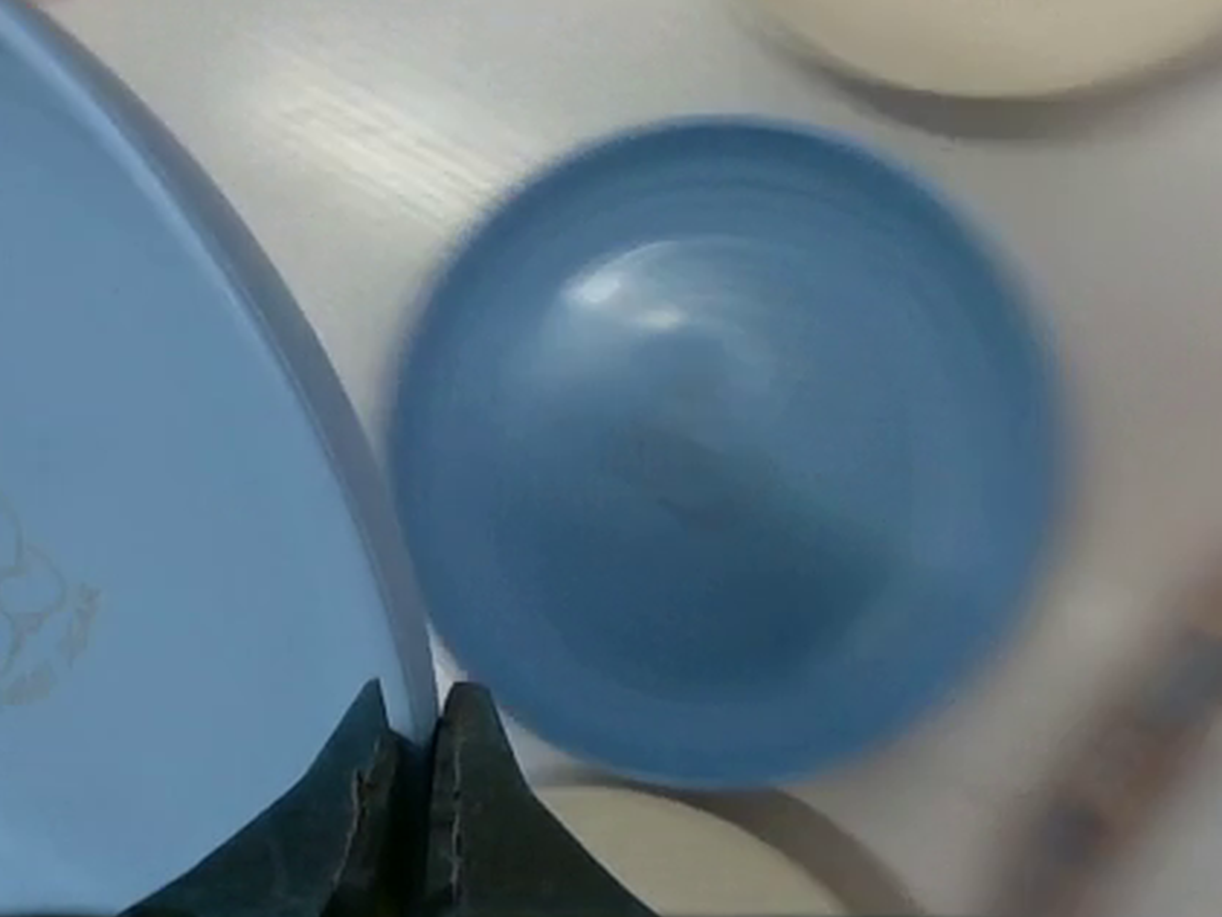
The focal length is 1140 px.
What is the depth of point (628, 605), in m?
0.371
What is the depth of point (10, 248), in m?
0.155
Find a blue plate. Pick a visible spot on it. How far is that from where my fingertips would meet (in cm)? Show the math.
Where the fingertips would meet: at (426, 701), depth ≈ 14.9 cm
Blue plate: at (724, 419), depth ≈ 35.7 cm
Ahead = object depth - fingertip depth = 35.7 - 14.9 = 20.8 cm
Right of the fingertips ≈ 8.6 cm
Down from the fingertips ≈ -6.2 cm
Straight-line distance = √(ahead² + right² + down²) = √(20.8² + 8.6² + (-6.2)²) = 23.3 cm
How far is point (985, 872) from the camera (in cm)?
34.8
